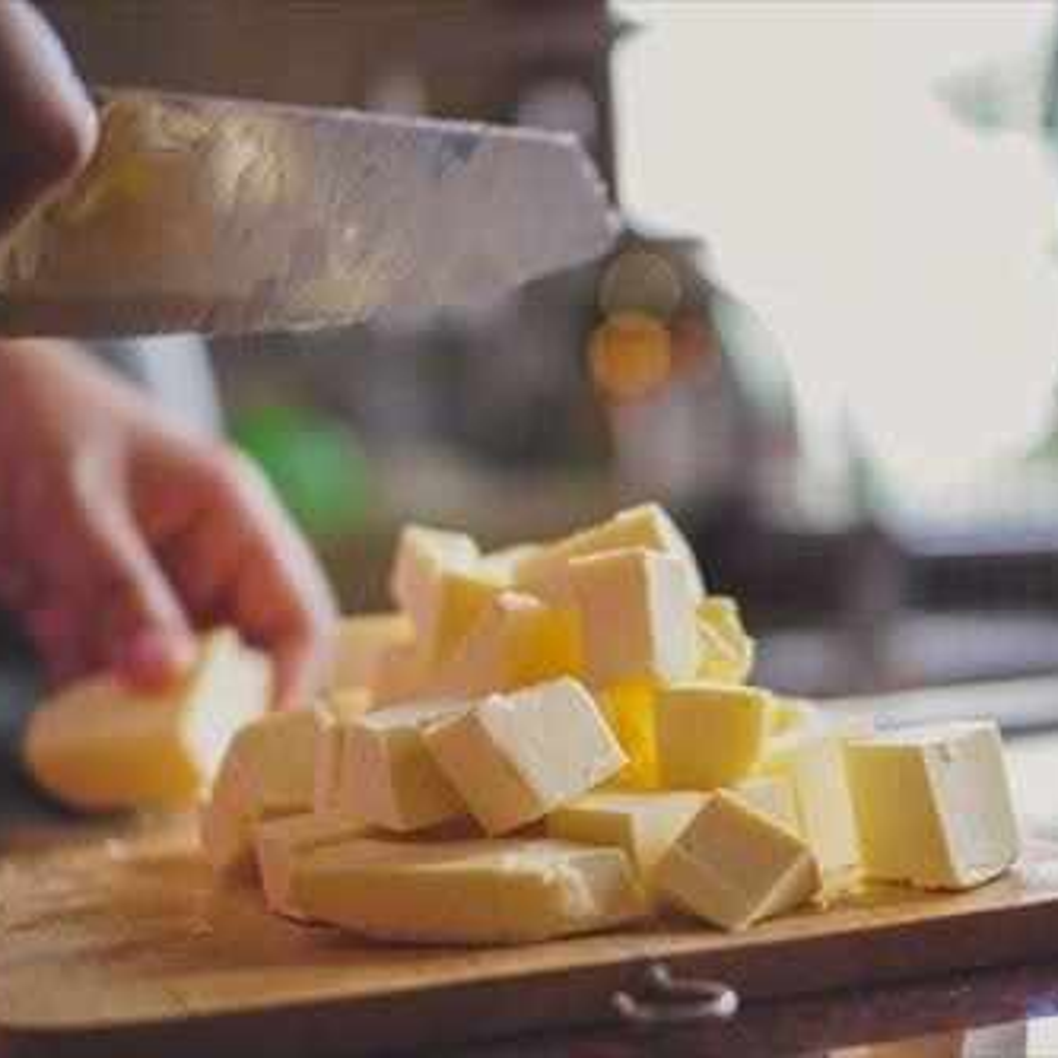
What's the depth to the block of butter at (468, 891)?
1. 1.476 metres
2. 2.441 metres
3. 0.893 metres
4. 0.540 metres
4. 0.540 metres
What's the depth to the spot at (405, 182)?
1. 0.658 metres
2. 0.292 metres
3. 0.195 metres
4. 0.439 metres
1. 0.658 metres
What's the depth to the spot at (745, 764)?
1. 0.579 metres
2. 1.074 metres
1. 0.579 metres
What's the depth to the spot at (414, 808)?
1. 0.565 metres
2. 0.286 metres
1. 0.565 metres
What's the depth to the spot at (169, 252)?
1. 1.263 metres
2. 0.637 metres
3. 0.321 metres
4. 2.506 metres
2. 0.637 metres
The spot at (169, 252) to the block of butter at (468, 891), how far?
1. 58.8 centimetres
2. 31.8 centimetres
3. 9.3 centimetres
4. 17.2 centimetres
4. 17.2 centimetres
